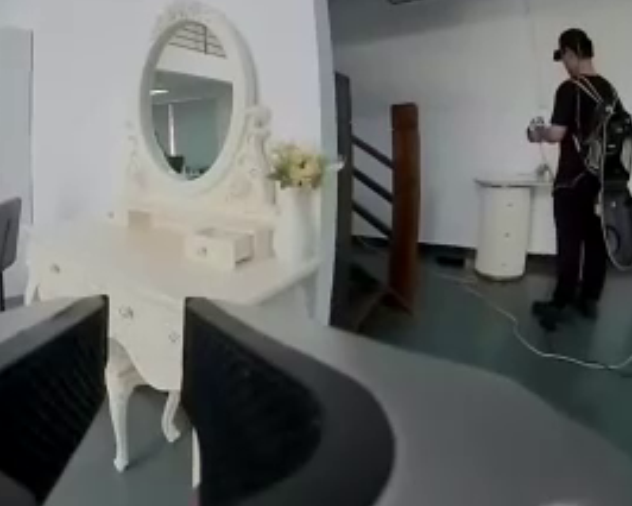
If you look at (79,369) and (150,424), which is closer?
(79,369)

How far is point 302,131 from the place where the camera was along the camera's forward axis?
1.122 meters

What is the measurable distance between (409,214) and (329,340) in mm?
2871

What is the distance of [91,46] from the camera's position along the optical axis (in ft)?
4.528

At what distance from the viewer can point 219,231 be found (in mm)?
1095

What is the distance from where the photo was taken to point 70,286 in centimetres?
106.3

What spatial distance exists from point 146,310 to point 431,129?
348.3 centimetres

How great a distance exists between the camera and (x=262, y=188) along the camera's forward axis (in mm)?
1180

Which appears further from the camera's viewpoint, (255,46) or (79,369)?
(255,46)

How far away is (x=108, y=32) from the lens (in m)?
1.309

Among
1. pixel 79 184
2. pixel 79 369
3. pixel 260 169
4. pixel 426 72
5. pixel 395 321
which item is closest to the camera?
pixel 79 369

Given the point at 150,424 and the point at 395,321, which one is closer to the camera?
the point at 150,424

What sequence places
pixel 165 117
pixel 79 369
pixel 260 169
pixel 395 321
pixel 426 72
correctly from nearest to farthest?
1. pixel 79 369
2. pixel 260 169
3. pixel 165 117
4. pixel 395 321
5. pixel 426 72

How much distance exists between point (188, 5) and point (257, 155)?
2.140 feet

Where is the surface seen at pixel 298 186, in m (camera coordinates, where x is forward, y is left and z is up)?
(1.082, 0.046, 0.190)

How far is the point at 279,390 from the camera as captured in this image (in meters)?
0.082

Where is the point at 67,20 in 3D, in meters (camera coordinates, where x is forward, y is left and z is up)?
(1.428, 1.359, 1.318)

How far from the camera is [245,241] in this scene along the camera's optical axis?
1.080 metres

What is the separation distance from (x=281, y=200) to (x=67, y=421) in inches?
45.54

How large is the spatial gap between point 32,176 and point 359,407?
2716 mm

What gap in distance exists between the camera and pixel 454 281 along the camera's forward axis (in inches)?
136.24

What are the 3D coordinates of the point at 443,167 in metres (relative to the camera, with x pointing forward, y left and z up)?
(3.758, -1.279, 0.769)

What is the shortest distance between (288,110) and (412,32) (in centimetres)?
305.7
